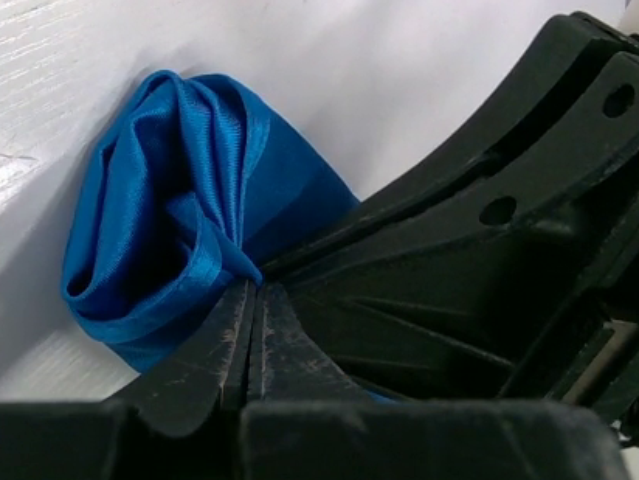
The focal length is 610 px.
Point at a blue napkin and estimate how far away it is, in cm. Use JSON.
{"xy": [203, 185], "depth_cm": 14.5}
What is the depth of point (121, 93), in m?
0.155
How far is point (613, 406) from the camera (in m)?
0.152
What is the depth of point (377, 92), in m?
0.249
